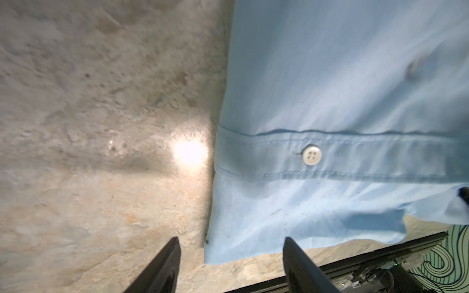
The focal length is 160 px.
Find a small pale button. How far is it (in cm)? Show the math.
Location: (311, 154)
Endpoints: (311, 145), (311, 165)
Apparent span = 165 − 145 = 20 px
True span ≈ 1.3 cm
Distance = focal length × true span / apparent span = 160 × 1.3 / 20 = 10.4 cm
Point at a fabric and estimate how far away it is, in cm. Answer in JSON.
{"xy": [347, 78], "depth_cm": 8.1}
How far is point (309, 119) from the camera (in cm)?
9.3
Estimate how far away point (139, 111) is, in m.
0.092
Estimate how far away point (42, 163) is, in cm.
9.0
